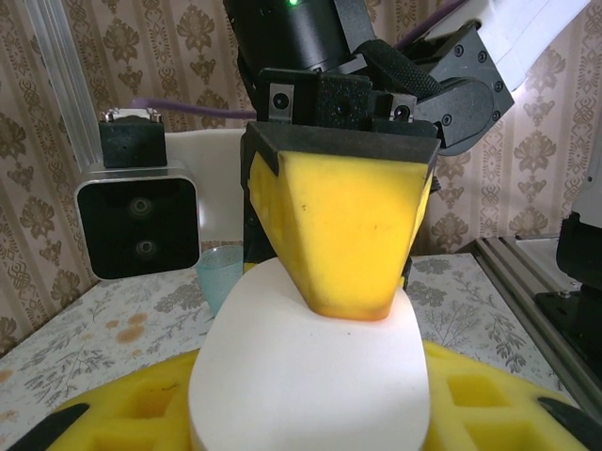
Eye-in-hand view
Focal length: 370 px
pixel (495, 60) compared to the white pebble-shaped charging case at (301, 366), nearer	The white pebble-shaped charging case at (301, 366)
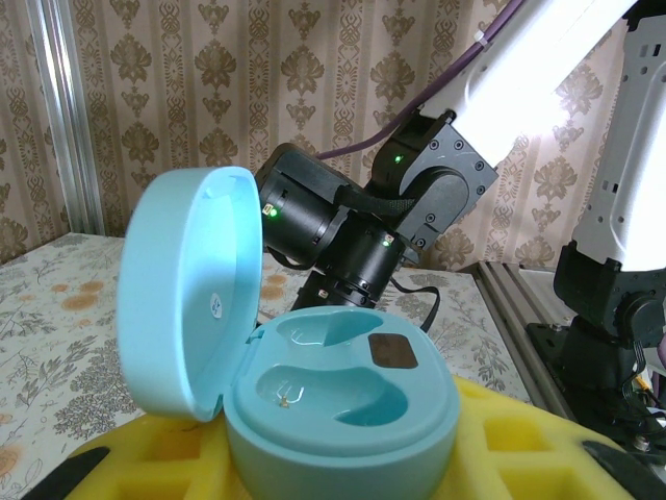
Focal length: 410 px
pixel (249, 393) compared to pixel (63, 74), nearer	Pixel (249, 393)
